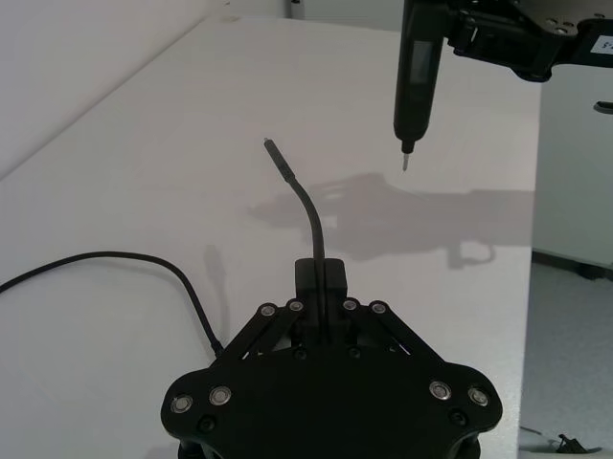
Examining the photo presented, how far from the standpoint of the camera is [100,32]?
0.463 meters

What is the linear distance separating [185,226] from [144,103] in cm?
24.5

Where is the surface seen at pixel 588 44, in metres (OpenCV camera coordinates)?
(0.149, -0.099, 0.197)

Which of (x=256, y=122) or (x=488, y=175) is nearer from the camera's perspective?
(x=488, y=175)

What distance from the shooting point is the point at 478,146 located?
1.365 feet

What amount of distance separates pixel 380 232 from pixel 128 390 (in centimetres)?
22.5

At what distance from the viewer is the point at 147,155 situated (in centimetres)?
41.8

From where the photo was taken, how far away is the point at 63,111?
0.438 metres

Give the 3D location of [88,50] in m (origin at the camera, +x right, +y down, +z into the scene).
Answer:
(-0.264, -0.220, 0.453)

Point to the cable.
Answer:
[318, 275]

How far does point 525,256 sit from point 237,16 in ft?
2.314

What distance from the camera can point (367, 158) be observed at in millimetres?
402

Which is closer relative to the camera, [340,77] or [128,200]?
[128,200]

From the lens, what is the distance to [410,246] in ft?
1.047

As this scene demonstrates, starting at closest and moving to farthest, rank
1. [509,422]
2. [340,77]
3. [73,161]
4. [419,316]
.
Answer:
[509,422], [419,316], [73,161], [340,77]

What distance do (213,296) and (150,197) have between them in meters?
0.138

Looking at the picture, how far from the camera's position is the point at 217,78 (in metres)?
0.562

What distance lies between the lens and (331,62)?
1.923 feet
